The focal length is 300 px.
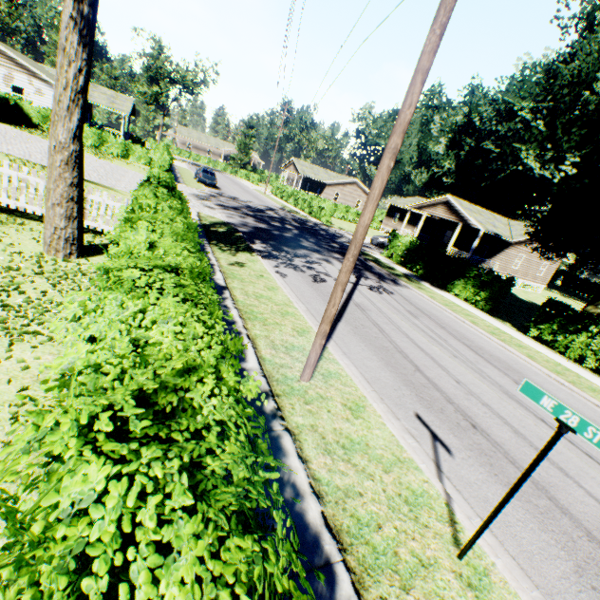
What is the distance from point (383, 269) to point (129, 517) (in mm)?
19099

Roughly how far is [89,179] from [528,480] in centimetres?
2038

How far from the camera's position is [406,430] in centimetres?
568

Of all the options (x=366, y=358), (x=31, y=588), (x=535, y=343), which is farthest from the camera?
(x=535, y=343)

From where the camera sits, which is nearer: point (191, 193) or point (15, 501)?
point (15, 501)

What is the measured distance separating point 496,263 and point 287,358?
32.3 meters

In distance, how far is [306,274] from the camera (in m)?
13.1

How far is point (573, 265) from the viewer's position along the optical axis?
57571mm

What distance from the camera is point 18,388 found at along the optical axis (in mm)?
4021

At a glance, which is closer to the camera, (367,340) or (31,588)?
(31,588)

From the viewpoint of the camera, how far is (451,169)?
5153 cm

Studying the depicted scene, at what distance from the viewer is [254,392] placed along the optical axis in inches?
95.4

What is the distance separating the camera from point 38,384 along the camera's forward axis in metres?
4.18

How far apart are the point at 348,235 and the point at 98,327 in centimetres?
2969

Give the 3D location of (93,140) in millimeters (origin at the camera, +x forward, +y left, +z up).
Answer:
(29655, 20107, 15503)

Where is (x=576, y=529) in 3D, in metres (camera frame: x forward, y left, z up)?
(4.73, -4.32, -3.58)

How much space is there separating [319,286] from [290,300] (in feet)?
9.54

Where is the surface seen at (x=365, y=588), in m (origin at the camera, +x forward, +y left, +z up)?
(3.06, -0.66, -2.90)

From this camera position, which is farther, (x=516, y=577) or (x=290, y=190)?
(x=290, y=190)

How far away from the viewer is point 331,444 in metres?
4.64

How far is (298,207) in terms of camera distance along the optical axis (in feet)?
132

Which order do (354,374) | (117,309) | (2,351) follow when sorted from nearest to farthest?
(117,309) → (2,351) → (354,374)

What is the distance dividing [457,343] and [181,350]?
35.7ft
